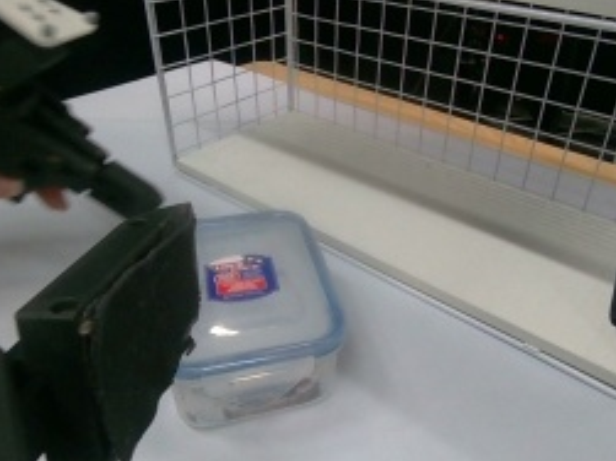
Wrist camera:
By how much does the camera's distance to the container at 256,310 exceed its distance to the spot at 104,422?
Compared with the spot at 104,422, the container at 256,310 is farther from the lens by 20.1 centimetres.
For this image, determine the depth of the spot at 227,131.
The distance between the lens and the spot at 227,131 is 55.2 centimetres.
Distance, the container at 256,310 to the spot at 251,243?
A straight line from the container at 256,310 to the spot at 251,243 would be 5.8 centimetres long.
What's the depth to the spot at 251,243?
Relative to the camera, the spot at 251,243 sits at a depth of 31.8 centimetres.
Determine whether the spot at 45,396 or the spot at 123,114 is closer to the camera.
Of the spot at 45,396 and the spot at 123,114, the camera is closer to the spot at 45,396.
